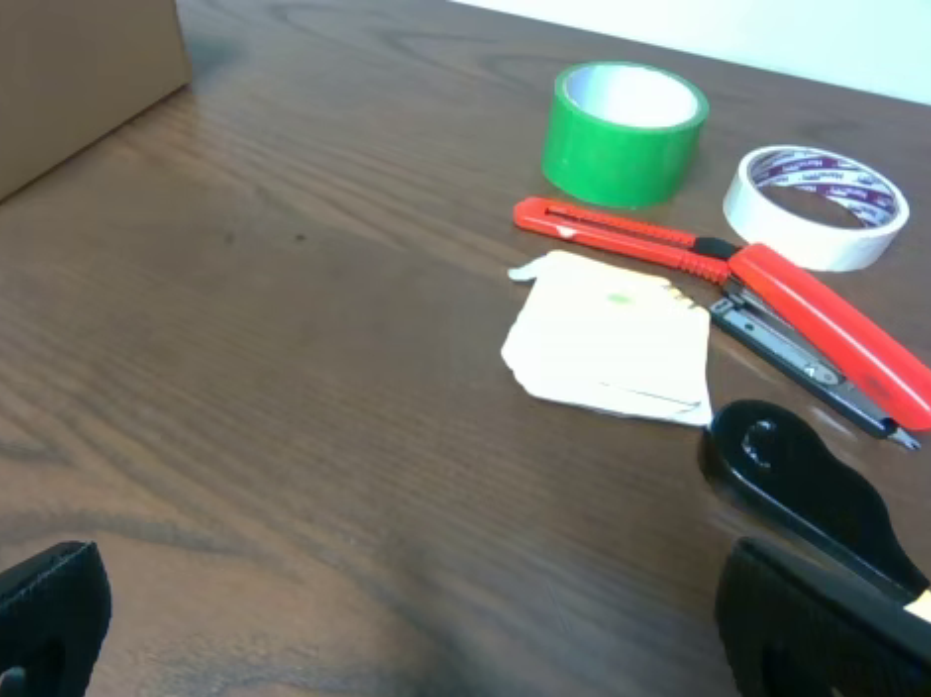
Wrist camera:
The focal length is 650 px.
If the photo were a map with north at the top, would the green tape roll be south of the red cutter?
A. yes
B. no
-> B.
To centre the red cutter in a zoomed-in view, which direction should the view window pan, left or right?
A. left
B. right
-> B.
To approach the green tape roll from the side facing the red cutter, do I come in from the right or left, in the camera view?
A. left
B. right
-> B.
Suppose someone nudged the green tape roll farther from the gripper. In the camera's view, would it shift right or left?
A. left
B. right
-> B.
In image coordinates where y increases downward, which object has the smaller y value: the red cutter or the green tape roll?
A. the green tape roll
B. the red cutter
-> A.
